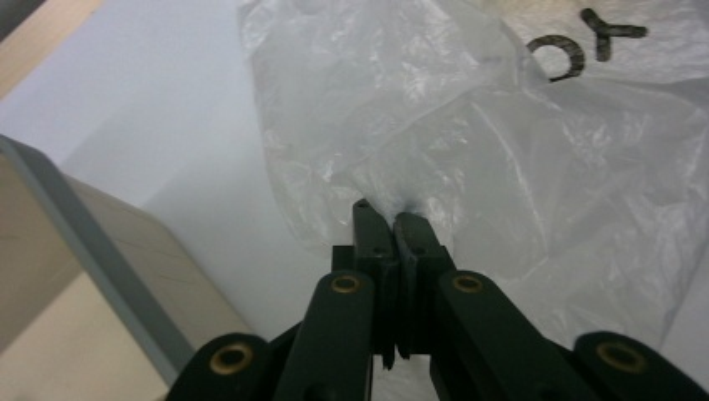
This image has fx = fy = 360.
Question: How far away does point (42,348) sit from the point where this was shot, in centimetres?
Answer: Somewhere near 20.3 cm.

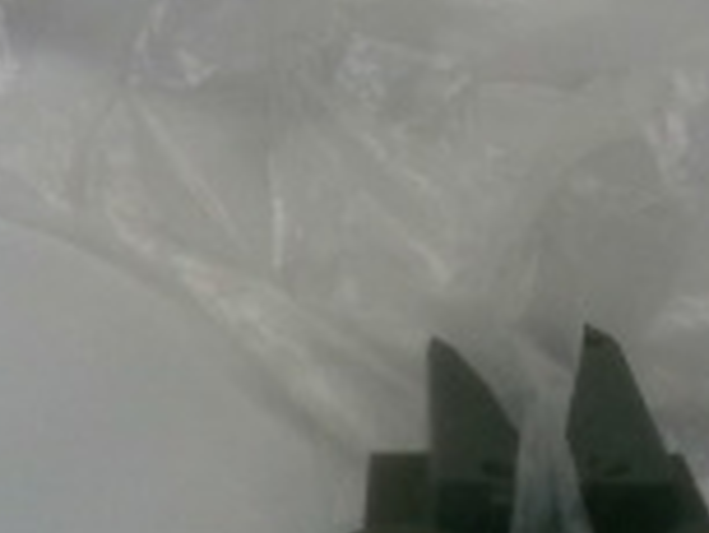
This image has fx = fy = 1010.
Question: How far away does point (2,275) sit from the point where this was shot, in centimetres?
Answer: Somewhere near 12.3 cm.

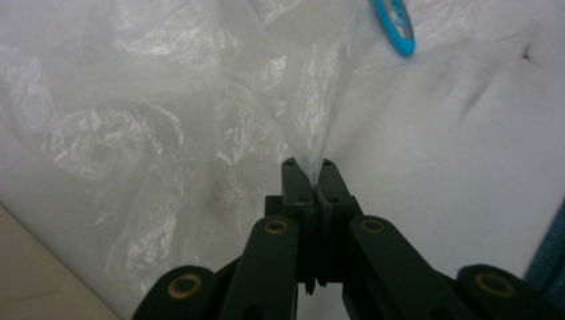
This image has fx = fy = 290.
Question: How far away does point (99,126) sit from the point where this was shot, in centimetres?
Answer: Somewhere near 13.8 cm.

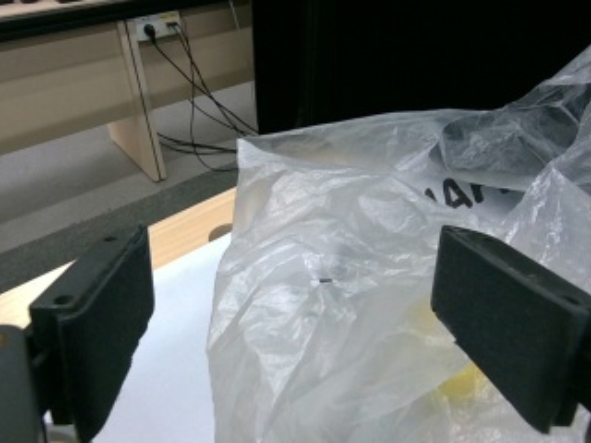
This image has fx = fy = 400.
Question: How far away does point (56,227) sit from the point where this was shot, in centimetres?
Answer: Somewhere near 153.7 cm.

